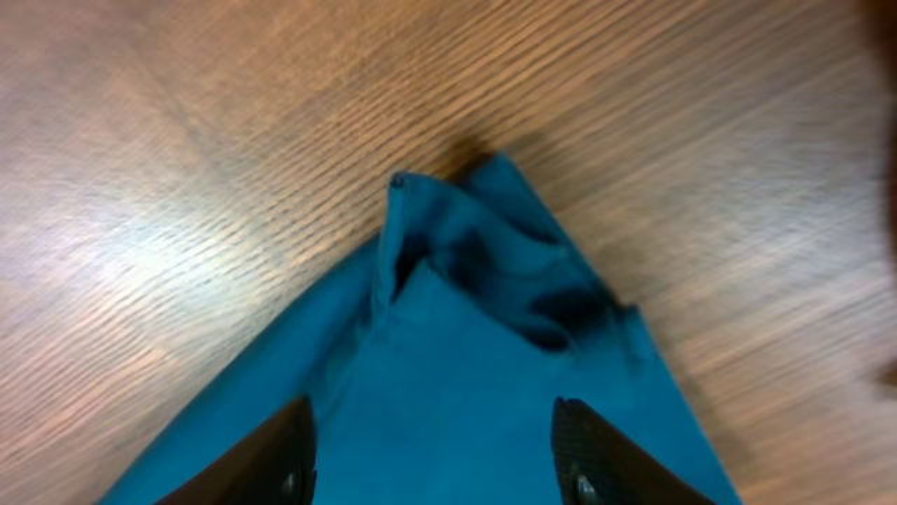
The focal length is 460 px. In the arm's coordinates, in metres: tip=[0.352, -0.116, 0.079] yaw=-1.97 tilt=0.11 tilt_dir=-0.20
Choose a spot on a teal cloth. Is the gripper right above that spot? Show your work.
Teal cloth: at (463, 324)
Spot straight below the gripper: (449, 281)
Offset right in the image ≈ 0.005 m
Offset up in the image ≈ -0.020 m
Image right, in the arm's axes = (cos(yaw), sin(yaw)) = (cos(-1.97), sin(-1.97)) = (-0.389, -0.921)
Image up, in the arm's axes = (-sin(yaw), cos(yaw)) = (0.921, -0.389)
Move = offset right × image right + offset up × image up = 0.005 × (-0.389, -0.921) + (-0.020) × (0.921, -0.389) = (-0.020, 0.003) m
New position = tip + move = (0.352, -0.116) + (-0.020, 0.003) = (0.332, -0.113) m
Length of the move = √((-0.020)² + 0.003²) = 0.02022 m
Lined up (within 0.02 m)? 0.02022 ≥ 0.02, so no
